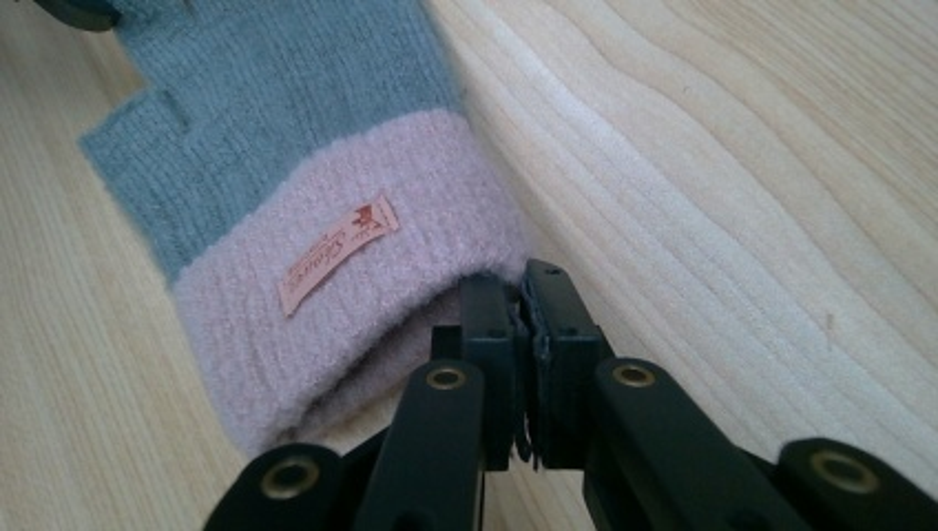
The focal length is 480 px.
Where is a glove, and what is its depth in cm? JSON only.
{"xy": [290, 120], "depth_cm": 14.3}
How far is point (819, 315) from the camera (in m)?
0.124
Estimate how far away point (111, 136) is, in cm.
16.1
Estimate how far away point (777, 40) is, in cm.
14.5
